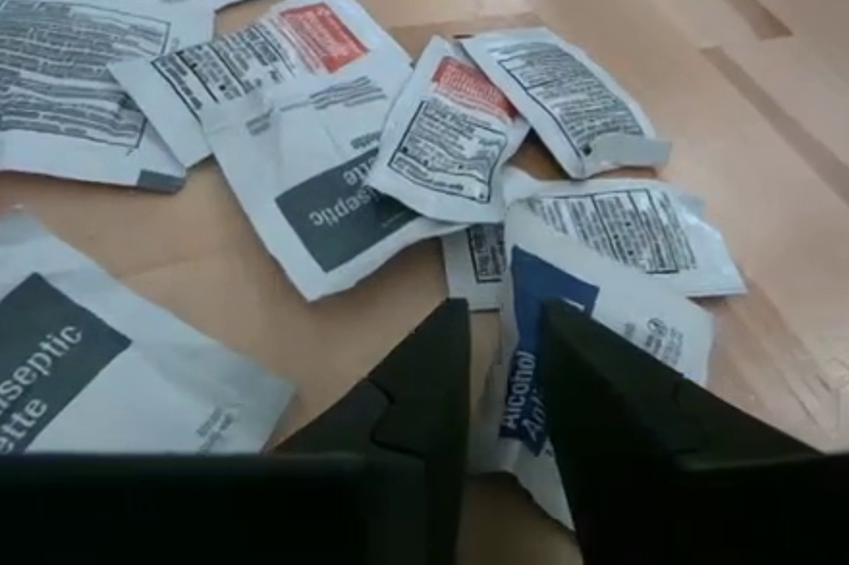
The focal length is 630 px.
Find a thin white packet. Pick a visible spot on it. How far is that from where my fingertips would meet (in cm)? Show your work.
Where the fingertips would meet: pixel (507, 332), depth ~ 11.0 cm
Thin white packet: pixel (456, 128), depth ~ 13.8 cm
Forward = object depth - fingertip depth = 13.8 - 11.0 = 2.8 cm
Right of the fingertips ~ -0.9 cm
Down from the fingertips ~ -4.0 cm
Total distance = sqrt(forward**2 + right**2 + down**2) = sqrt(2.8**2 + (-0.9)**2 + (-4.0)**2) = 5.0 cm
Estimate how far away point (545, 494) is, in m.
0.096
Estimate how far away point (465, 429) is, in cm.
9.2
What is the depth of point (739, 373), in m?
0.119
